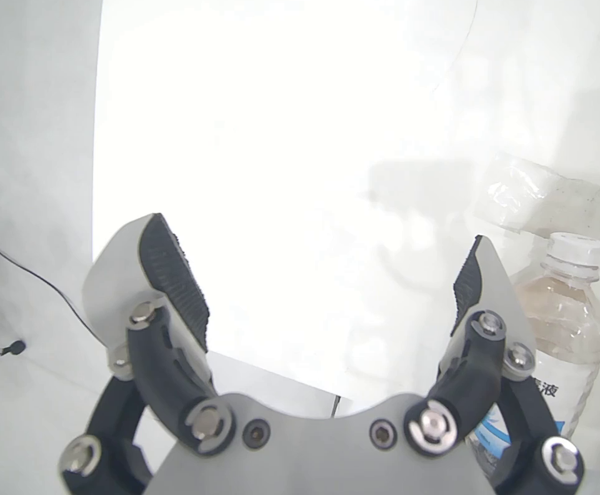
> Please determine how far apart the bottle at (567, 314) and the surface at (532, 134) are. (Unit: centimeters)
11.6 cm
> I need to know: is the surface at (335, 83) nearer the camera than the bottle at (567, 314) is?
no
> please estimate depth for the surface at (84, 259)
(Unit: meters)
1.148 m
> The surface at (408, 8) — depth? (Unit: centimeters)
17.3 cm
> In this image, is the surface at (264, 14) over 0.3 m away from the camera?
no
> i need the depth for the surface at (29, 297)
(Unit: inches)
51.0 in
